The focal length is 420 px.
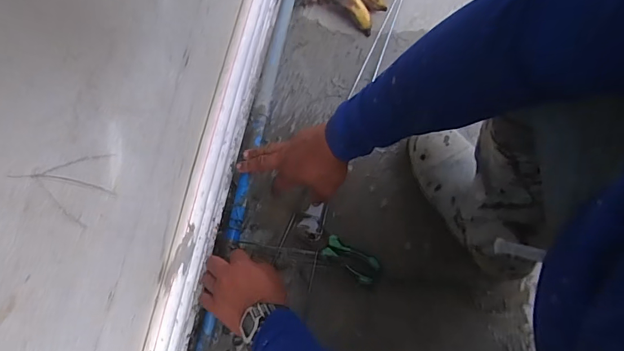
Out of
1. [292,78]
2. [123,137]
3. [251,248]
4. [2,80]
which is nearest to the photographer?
[2,80]

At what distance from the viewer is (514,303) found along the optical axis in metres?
0.803

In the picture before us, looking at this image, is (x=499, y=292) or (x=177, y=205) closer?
(x=177, y=205)

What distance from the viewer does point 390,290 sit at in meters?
0.768

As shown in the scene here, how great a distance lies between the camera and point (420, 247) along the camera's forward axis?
0.798m

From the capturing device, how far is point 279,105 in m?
0.824

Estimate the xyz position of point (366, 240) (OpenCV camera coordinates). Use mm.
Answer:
(93, 114, 774)

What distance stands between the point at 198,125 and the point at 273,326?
25.5 centimetres

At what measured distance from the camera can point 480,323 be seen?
2.594 feet

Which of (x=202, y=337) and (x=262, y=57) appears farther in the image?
(x=262, y=57)

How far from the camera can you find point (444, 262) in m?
0.803

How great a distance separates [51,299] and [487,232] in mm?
639

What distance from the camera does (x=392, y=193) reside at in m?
0.805

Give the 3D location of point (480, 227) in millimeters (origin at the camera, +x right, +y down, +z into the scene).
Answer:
(252, 78, 692)

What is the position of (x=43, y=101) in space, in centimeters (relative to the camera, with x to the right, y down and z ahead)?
(-8.9, -2.4, 12.8)

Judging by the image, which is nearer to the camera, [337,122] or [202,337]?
[337,122]

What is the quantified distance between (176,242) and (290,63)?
19.50 inches

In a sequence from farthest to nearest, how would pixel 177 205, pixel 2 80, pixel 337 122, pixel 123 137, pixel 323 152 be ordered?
1. pixel 323 152
2. pixel 337 122
3. pixel 177 205
4. pixel 123 137
5. pixel 2 80

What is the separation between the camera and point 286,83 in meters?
0.828

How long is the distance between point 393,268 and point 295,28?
1.657 ft

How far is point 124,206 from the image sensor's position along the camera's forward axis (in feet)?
0.875

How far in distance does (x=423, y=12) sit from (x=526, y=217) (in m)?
0.474

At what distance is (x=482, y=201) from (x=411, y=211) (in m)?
0.140
